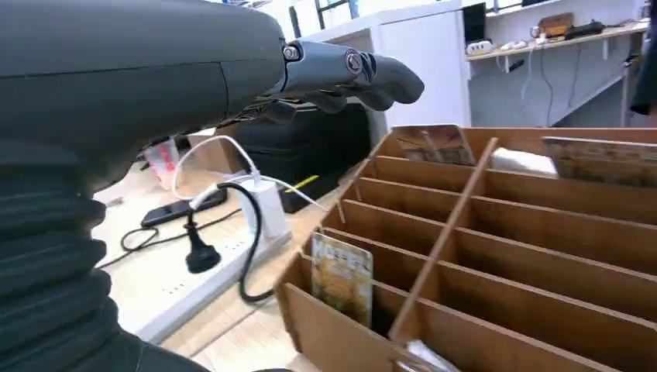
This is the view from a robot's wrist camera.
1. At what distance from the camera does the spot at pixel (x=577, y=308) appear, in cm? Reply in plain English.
In camera coordinates, the spot at pixel (x=577, y=308) has a depth of 13.4 cm.
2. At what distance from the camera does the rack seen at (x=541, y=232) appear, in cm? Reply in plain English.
In camera coordinates, the rack seen at (x=541, y=232) has a depth of 17.4 cm.
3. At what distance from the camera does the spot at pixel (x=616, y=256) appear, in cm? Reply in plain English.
In camera coordinates, the spot at pixel (x=616, y=256) has a depth of 15.4 cm.
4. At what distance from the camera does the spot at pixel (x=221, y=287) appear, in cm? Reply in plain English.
In camera coordinates, the spot at pixel (x=221, y=287) has a depth of 34.6 cm.
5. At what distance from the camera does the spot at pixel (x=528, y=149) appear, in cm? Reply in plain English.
In camera coordinates, the spot at pixel (x=528, y=149) has a depth of 20.7 cm.
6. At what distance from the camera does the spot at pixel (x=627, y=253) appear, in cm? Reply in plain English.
In camera coordinates, the spot at pixel (x=627, y=253) has a depth of 15.0 cm.
